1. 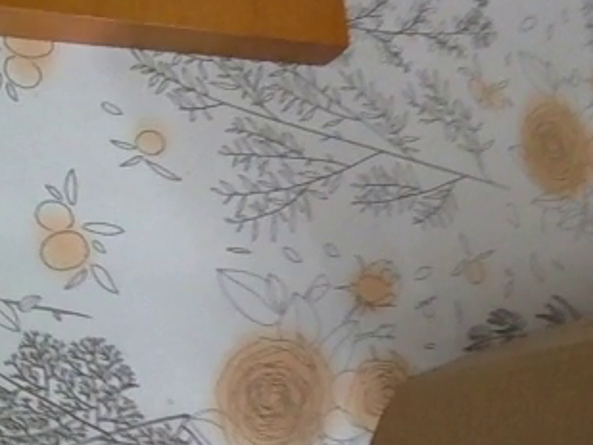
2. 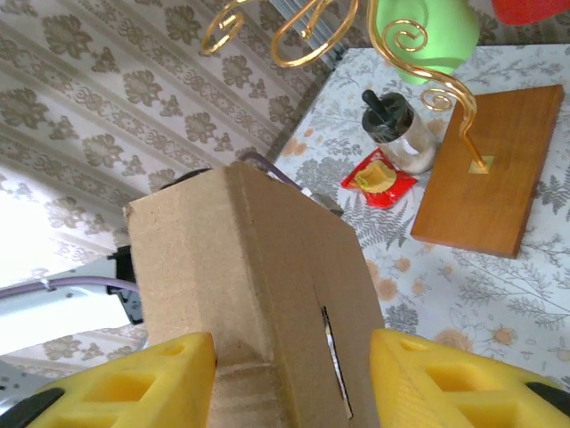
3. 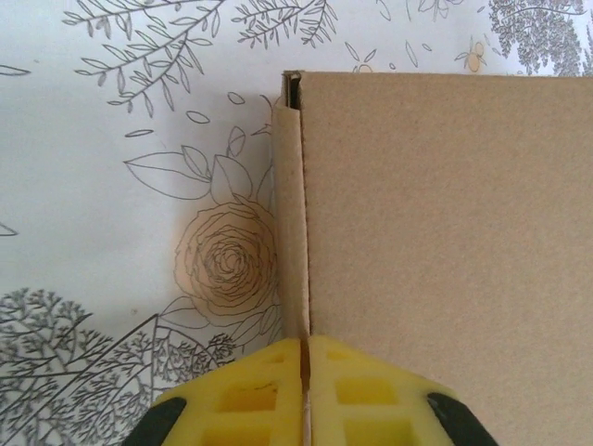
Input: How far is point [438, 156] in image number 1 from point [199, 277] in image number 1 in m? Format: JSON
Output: {"result_m": 0.110}
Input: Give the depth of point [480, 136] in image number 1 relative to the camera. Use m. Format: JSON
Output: {"result_m": 0.306}
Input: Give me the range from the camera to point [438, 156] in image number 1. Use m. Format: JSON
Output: {"result_m": 0.293}
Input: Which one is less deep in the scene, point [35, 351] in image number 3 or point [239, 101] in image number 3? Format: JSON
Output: {"result": "point [35, 351] in image number 3"}
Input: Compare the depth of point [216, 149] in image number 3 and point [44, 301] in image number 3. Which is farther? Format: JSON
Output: {"result": "point [216, 149] in image number 3"}
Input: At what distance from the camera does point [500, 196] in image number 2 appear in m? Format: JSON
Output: {"result_m": 0.389}
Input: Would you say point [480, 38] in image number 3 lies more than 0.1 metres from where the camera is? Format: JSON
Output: {"result": true}
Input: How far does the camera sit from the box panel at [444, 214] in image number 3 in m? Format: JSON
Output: {"result_m": 0.111}
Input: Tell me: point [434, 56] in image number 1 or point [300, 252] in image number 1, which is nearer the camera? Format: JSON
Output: {"result": "point [300, 252] in image number 1"}
